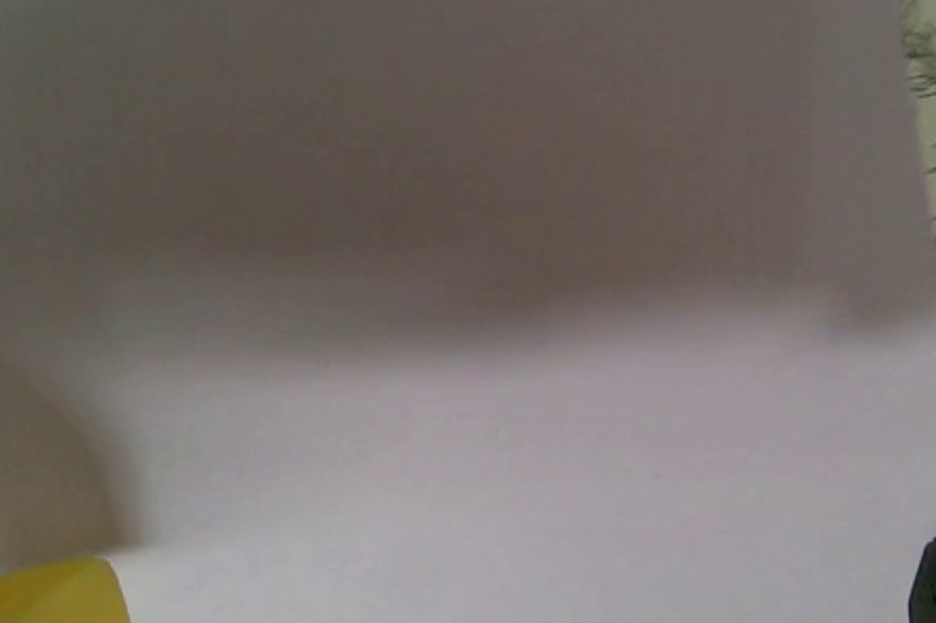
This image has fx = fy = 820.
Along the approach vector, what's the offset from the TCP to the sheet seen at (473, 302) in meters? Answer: Approximately 0.023 m.
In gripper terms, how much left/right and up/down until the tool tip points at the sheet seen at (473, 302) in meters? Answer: The move is 0.007 m left and 0.025 m up.
